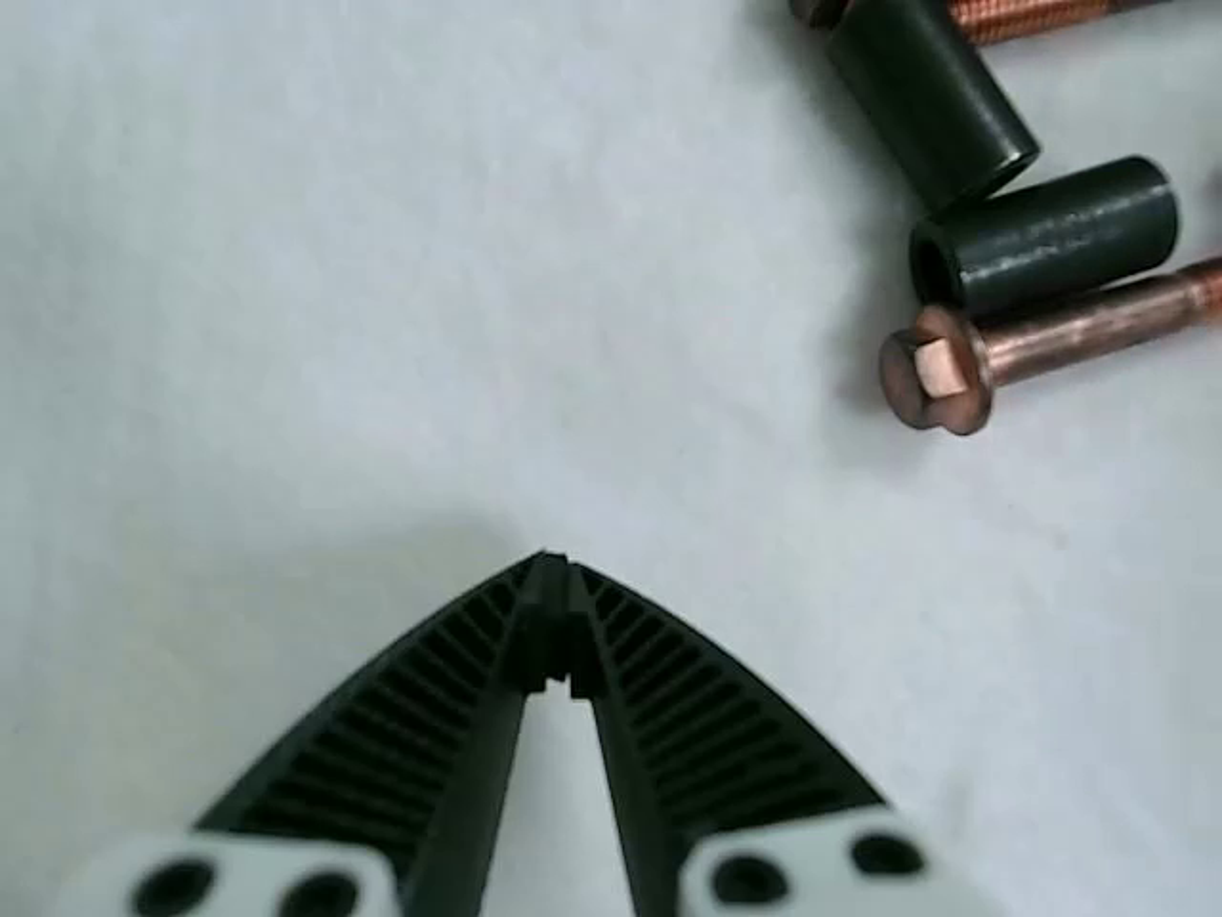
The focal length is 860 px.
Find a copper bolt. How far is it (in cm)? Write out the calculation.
Pixel: (944, 367)
Endpoints: (881, 382), (1173, 333)
Size in the image = sqrt((1173 - 881)^2 + (382 - 333)^2) = 296 px
Actual size ≈ 4.3 cm
Depth = focal length * actual size / size in the image = 860 * 4.3 / 296 = 12.5 cm
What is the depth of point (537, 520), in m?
0.14
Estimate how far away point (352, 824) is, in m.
0.08
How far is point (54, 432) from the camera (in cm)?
14.4
